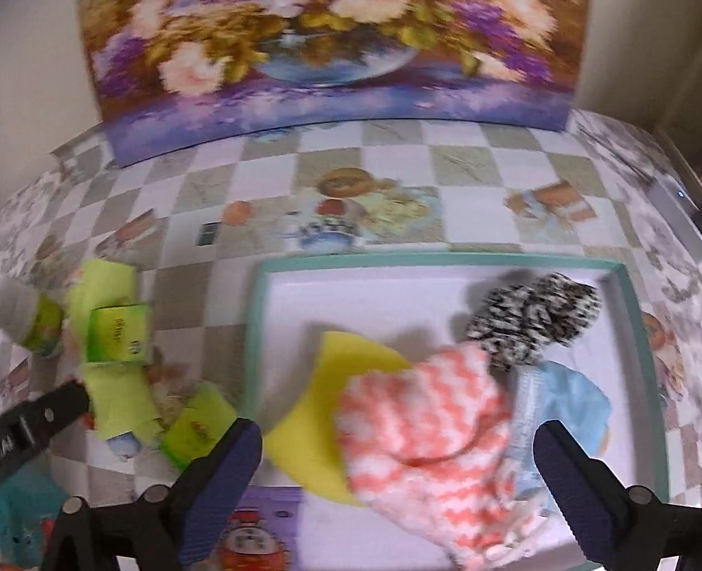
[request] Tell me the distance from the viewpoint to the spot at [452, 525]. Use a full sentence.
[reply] From where the picture was taken, the spot at [452, 525] is about 15.2 cm away.
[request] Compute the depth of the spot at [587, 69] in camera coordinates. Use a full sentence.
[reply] From the lens, the spot at [587, 69] is about 32.8 cm away.
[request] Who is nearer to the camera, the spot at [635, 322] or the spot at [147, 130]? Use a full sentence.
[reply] The spot at [635, 322] and the spot at [147, 130] differ in depth, and the closer of them is the spot at [635, 322].
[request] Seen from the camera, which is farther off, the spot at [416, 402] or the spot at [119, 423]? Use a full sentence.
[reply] Comparing the spot at [416, 402] with the spot at [119, 423], the object at greater depth is the spot at [119, 423].
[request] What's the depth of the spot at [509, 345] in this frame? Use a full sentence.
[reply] From the look of it, the spot at [509, 345] is 20.0 cm from the camera.
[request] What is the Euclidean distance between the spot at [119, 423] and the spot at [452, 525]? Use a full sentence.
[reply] The spot at [119, 423] and the spot at [452, 525] are 25.0 cm apart.
